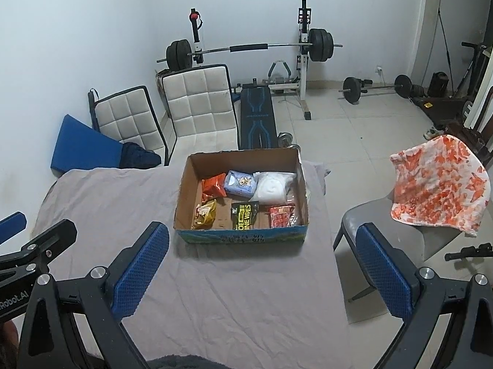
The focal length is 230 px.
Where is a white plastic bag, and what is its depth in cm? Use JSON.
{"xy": [272, 184], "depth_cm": 64.9}
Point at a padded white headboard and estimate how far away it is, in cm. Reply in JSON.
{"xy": [125, 114], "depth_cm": 117.6}
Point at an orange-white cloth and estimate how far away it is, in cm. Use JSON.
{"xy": [441, 187], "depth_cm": 72.4}
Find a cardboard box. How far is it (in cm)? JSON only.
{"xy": [200, 166], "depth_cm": 71.8}
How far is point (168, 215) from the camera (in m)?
0.662
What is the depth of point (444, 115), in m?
2.032
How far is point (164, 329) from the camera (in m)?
0.417
